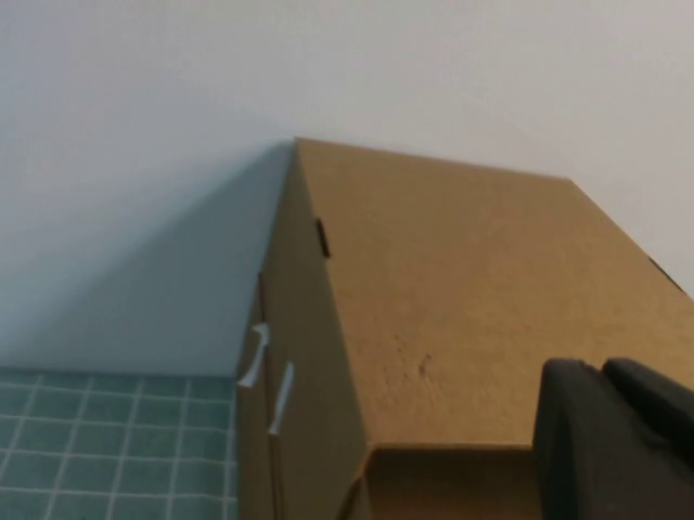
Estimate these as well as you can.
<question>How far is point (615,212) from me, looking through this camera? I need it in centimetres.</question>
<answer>Somewhere near 62.3 centimetres.</answer>
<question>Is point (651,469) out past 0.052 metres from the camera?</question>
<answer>yep</answer>
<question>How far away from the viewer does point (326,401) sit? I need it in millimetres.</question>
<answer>That's 358 millimetres.</answer>
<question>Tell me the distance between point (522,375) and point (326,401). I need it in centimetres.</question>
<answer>Close to 10.5 centimetres.</answer>
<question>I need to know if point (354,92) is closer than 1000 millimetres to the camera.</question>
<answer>yep</answer>
